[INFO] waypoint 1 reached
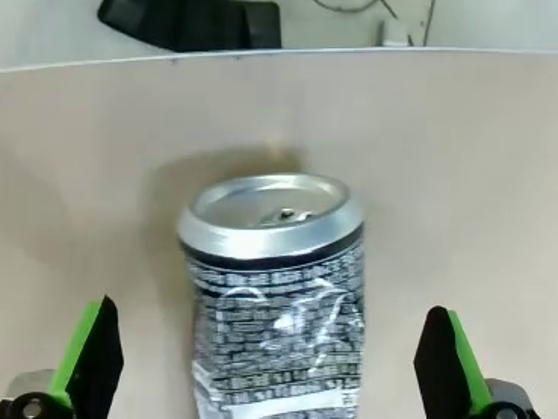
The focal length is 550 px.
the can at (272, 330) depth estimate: 14 cm
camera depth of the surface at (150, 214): 16 cm
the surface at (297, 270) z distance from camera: 13 cm
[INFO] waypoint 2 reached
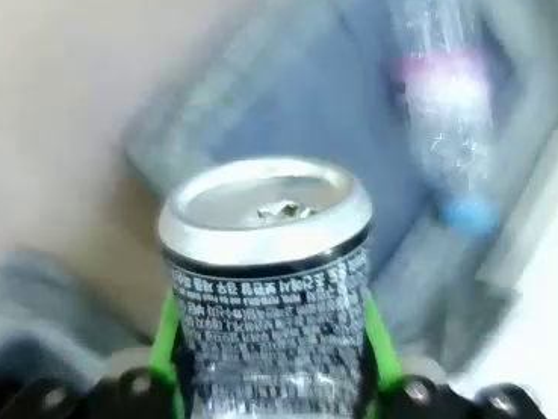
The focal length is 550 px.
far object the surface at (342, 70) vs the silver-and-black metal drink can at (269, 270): the surface at (342, 70)
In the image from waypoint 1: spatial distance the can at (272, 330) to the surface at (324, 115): 7 cm
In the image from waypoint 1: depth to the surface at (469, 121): 20 cm
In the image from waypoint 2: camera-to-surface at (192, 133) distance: 30 cm
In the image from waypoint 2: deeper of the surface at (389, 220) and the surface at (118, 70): the surface at (389, 220)
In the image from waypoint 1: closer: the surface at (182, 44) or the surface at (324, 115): the surface at (324, 115)
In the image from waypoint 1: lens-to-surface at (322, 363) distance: 15 cm
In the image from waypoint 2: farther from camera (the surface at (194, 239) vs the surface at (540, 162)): the surface at (540, 162)
